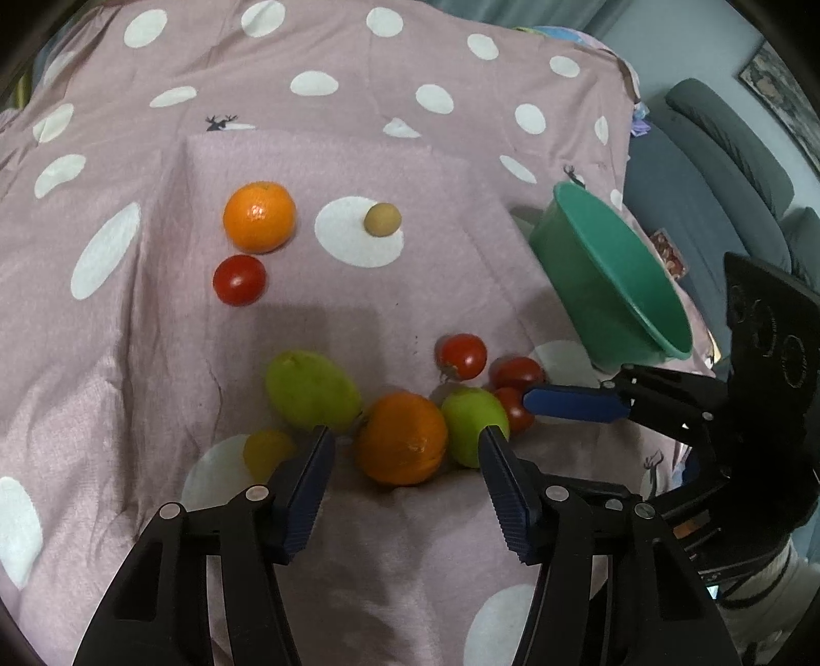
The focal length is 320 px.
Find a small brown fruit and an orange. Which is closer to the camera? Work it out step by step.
Small brown fruit: pixel (382, 221), depth ≈ 21.3 cm
Orange: pixel (403, 446), depth ≈ 12.5 cm
Compare the depths: 12.5 < 21.3
Closer to the camera: orange
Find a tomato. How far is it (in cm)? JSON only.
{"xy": [240, 281], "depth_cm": 14.7}
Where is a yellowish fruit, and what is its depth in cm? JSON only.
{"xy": [267, 451], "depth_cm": 11.8}
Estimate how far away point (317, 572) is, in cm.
9.5
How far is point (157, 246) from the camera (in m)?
0.131
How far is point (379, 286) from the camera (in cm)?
20.5
